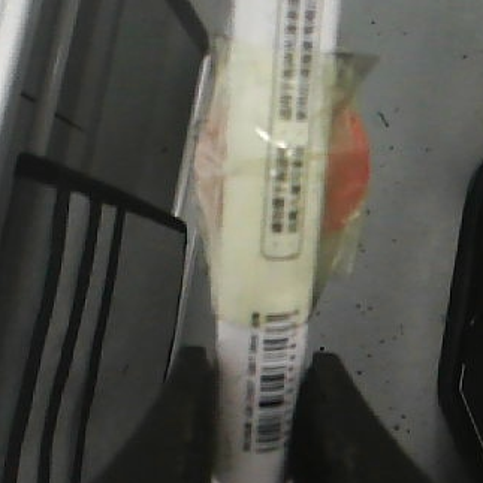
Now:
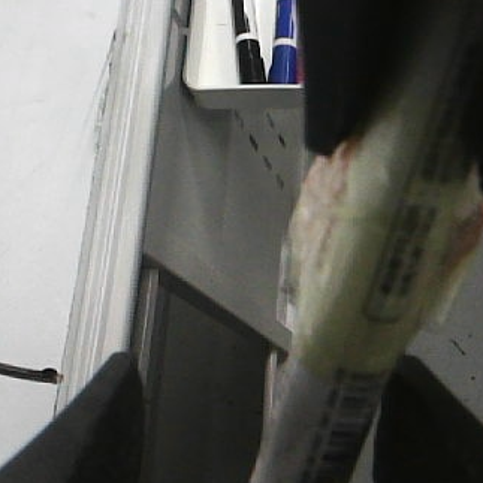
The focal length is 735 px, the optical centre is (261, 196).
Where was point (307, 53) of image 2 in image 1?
moved
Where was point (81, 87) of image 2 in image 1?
out of view
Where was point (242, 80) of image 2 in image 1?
out of view
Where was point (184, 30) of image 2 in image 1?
out of view
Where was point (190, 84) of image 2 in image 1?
out of view
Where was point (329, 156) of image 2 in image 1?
moved
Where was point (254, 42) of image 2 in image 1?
out of view
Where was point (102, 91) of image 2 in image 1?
out of view
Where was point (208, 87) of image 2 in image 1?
out of view
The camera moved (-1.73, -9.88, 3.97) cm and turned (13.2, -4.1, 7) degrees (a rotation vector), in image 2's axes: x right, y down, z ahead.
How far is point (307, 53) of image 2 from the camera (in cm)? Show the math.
Match in image 1: it moved, so can't triangulate
Depth ≈ 8.1 cm
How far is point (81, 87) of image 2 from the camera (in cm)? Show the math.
Match in image 1: out of view, so can't triangulate
Depth ≈ 25.7 cm
